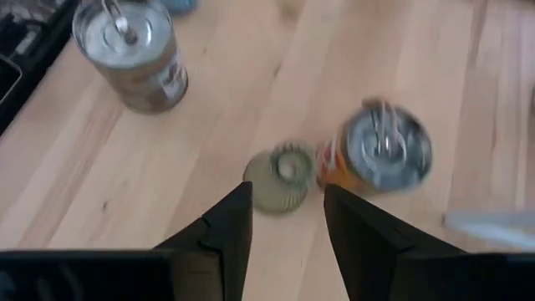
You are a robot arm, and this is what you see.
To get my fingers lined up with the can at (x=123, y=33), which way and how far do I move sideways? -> Left 124 mm
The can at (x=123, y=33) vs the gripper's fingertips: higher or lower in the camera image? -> Higher
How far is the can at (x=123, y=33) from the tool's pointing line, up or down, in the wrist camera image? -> Up 67 mm
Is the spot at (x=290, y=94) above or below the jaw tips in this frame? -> Above
